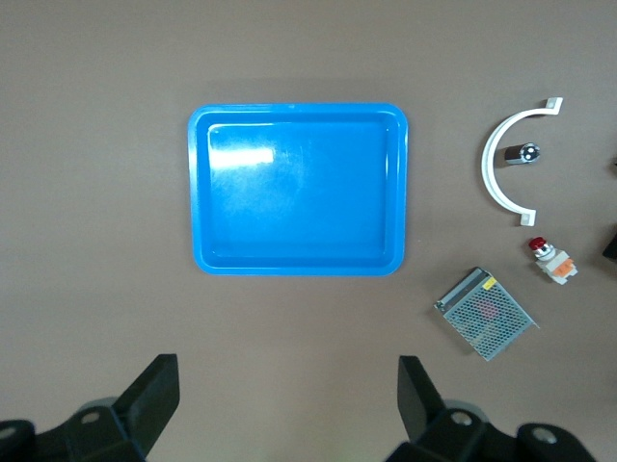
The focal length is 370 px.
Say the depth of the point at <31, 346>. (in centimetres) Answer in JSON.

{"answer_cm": 65.1}

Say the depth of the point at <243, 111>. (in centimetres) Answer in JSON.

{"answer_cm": 56.0}

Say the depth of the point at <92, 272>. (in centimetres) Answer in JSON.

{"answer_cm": 63.0}

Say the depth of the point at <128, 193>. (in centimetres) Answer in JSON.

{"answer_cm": 60.9}

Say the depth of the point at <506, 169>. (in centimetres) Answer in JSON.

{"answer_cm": 59.2}

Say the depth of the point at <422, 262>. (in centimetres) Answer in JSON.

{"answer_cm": 61.8}

